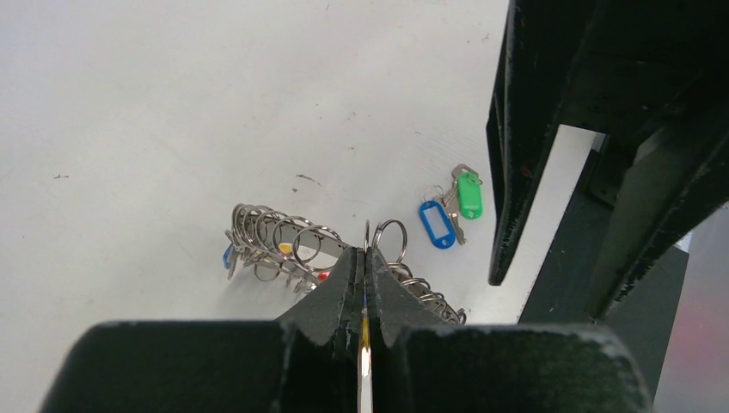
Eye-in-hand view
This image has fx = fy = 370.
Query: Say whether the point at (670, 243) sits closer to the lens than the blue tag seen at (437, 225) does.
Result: Yes.
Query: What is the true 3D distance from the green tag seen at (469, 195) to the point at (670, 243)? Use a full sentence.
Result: The 3D distance between the green tag seen at (469, 195) and the point at (670, 243) comes to 252 millimeters.
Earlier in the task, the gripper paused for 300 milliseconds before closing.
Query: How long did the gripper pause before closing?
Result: 300 milliseconds
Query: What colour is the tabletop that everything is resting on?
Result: The tabletop is white or off-white.
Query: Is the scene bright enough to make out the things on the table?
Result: Yes, the table is well lit and the things on it are easy to make out.
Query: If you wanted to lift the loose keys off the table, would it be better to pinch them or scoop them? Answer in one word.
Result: Pinch
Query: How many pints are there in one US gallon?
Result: There are eight US pints in one US gallon.
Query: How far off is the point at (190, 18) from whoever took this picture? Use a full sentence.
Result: From where the picture was taken, the point at (190, 18) is about 419 millimeters away.
